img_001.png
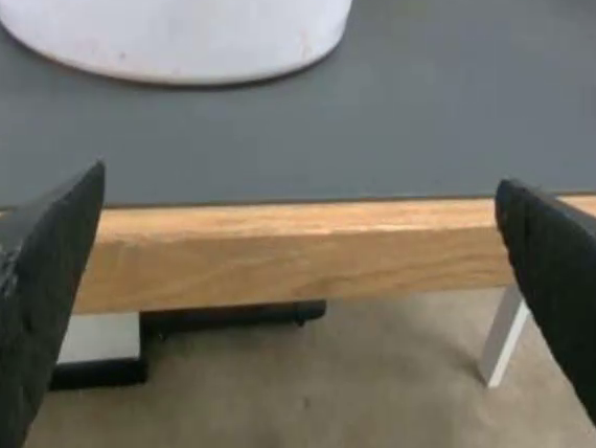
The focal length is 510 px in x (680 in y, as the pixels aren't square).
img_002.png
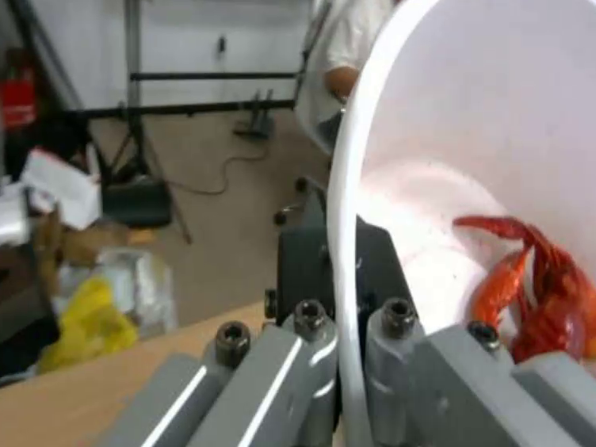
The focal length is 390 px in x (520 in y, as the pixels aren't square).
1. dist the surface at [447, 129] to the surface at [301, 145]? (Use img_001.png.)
7.0 centimetres
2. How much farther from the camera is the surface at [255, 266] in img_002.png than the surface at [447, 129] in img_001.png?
182.9 centimetres
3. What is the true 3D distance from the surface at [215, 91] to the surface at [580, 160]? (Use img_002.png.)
290.1 centimetres
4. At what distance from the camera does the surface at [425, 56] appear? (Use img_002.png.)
17.4 centimetres
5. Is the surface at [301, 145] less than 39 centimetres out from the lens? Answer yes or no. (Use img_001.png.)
yes
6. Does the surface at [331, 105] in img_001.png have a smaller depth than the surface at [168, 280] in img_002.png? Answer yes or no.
yes
